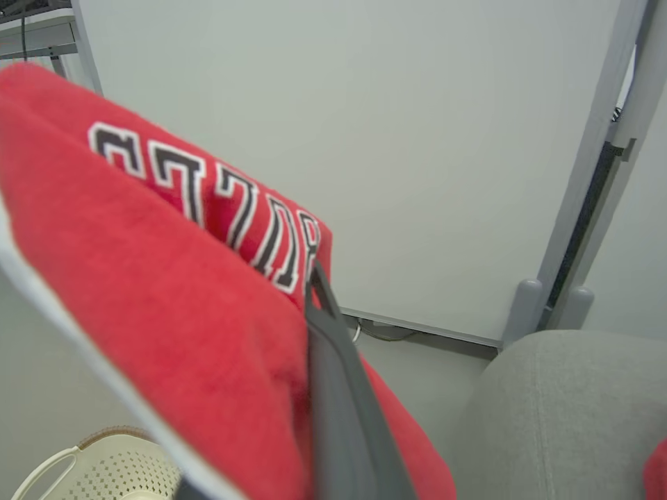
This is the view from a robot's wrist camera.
Which sits closer to the camera, pixel (255, 121) or pixel (491, 401), in this frame?
Answer:
pixel (491, 401)
Pixel (255, 121) and pixel (404, 131): distance, in centimetres?
Answer:
29.4
What distance is pixel (541, 66) from the camera at, in centimetres?
Answer:
50.4
What depth would a depth sensor at the camera report for pixel (201, 102), in centimetres?
Answer:
68.9
How far off is pixel (541, 66) from pixel (511, 48), in centimetres?
Answer:
5.0
Camera distance of pixel (511, 48), in centimetres?
Answer:
50.4
What's the depth to pixel (404, 131), in centimetres?
Answer:
60.4
Depth estimate for pixel (618, 208), please. In centimetres, please.
Answer:
56.5
